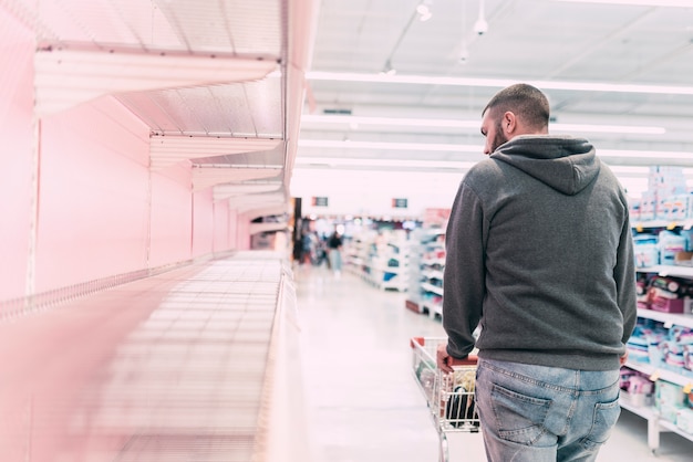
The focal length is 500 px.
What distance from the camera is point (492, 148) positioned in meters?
1.73

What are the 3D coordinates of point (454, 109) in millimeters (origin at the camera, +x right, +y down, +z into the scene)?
(2938, -3300, 13656)

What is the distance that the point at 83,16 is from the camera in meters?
1.07

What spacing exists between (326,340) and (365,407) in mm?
2785

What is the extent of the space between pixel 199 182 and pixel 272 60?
2114mm

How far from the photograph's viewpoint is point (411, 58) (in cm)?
1051

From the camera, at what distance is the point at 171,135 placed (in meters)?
2.08

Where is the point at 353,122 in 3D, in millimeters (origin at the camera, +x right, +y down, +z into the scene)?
(134, -2029, 9336)

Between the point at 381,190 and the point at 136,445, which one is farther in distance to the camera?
the point at 381,190

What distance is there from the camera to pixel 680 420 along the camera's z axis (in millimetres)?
3578

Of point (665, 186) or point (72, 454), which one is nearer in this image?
point (72, 454)

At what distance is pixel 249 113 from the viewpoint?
176 centimetres

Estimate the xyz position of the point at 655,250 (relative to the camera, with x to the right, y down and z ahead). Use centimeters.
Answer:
(251, 16, 407)

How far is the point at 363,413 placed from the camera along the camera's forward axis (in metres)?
4.21

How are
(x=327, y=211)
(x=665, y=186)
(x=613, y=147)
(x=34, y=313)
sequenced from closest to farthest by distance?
(x=34, y=313) < (x=665, y=186) < (x=613, y=147) < (x=327, y=211)

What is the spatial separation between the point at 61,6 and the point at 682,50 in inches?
428

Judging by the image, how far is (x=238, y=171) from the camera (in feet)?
9.70

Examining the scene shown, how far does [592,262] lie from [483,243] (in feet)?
1.00

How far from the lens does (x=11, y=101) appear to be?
983mm

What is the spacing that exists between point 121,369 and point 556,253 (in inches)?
44.6

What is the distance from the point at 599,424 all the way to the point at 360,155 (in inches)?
645

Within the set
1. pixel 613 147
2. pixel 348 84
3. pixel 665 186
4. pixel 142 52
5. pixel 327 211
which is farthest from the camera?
pixel 327 211

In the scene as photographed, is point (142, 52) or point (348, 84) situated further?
point (348, 84)
